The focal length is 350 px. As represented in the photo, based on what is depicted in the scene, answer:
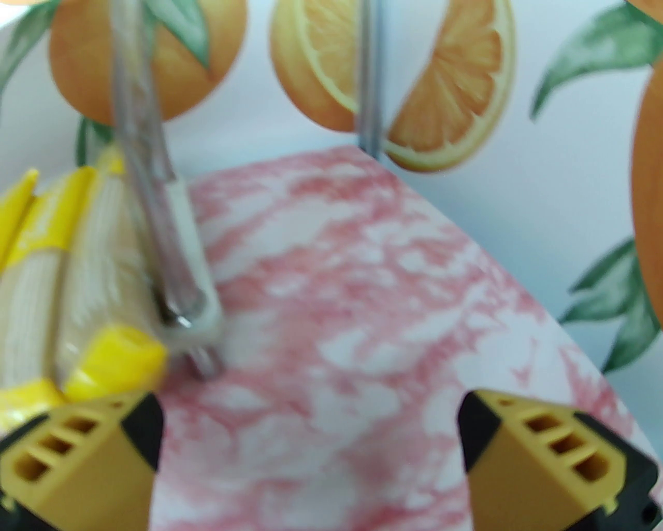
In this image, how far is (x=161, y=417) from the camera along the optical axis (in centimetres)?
9.3

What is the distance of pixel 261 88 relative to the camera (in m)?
0.43

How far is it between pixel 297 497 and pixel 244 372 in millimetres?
93

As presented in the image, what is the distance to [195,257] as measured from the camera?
0.672 feet

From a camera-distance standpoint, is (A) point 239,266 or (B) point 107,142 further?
(B) point 107,142

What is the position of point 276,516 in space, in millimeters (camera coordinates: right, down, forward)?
(-18, 144, 143)

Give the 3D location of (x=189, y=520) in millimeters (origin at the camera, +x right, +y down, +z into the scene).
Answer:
(-68, 150, 136)

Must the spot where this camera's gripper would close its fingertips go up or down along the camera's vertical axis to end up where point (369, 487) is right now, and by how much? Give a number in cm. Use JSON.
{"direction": "down", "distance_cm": 8.3}

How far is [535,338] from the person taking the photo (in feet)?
0.74

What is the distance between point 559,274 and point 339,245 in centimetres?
22.5

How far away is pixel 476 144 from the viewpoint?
0.34 metres

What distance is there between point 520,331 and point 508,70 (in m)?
0.24

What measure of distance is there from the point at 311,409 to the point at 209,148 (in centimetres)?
37.0

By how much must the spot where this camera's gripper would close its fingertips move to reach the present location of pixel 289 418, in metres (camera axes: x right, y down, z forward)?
(-0.015, 0.053, 0.104)

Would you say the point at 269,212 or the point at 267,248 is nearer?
the point at 267,248

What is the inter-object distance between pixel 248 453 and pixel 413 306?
0.16 metres

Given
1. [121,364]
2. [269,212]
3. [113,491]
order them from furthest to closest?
[269,212] > [121,364] > [113,491]

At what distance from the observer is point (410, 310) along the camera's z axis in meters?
0.26

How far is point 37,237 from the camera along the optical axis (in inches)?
7.21

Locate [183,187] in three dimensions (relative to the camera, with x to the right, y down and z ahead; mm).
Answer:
(-109, -55, 280)

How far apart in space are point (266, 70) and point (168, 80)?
0.13 m

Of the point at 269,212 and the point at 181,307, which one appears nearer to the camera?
the point at 181,307

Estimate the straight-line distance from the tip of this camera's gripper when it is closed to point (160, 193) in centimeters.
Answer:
10.7

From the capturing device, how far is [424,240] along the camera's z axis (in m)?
0.33

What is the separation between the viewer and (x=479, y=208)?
14.34 inches

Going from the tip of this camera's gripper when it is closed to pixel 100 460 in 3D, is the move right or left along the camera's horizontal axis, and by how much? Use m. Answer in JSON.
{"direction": "left", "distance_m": 0.051}

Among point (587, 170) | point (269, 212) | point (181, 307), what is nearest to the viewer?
point (181, 307)
